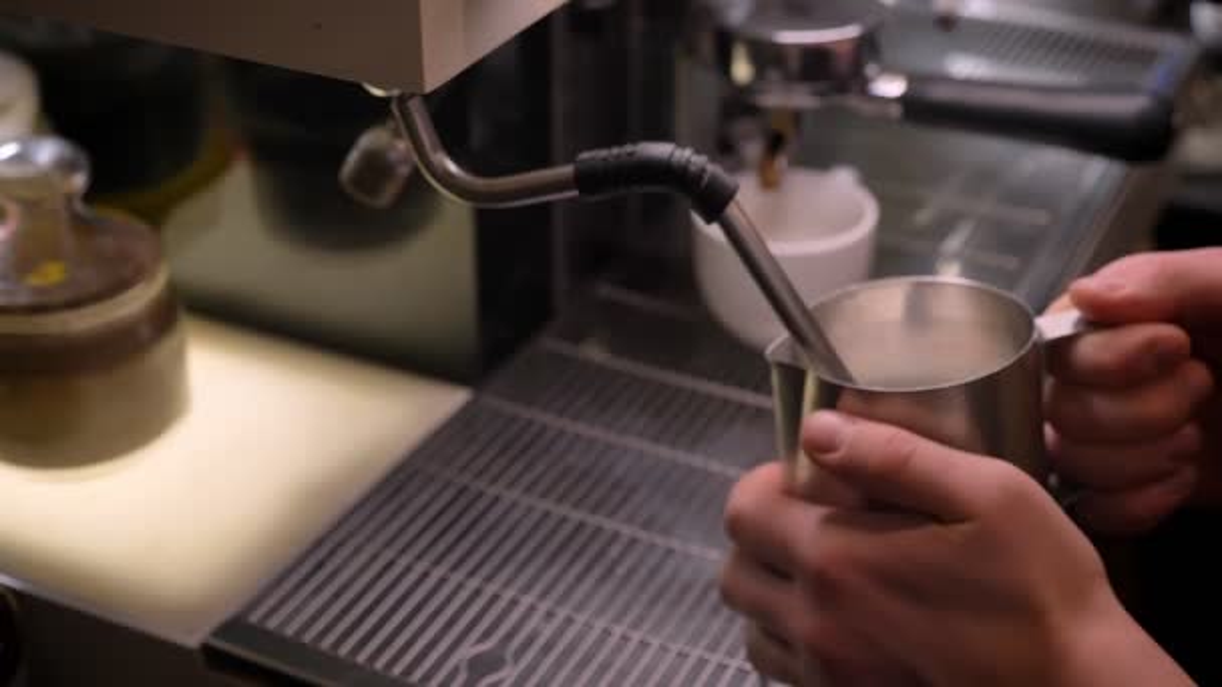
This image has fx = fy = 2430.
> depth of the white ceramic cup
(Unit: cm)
102.7
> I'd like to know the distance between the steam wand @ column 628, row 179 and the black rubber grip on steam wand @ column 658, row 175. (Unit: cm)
1.0
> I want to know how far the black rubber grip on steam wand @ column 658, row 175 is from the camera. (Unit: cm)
77.0
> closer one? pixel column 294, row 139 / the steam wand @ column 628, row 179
steam wand @ column 628, row 179
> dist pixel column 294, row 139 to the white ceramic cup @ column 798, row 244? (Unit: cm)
21.7
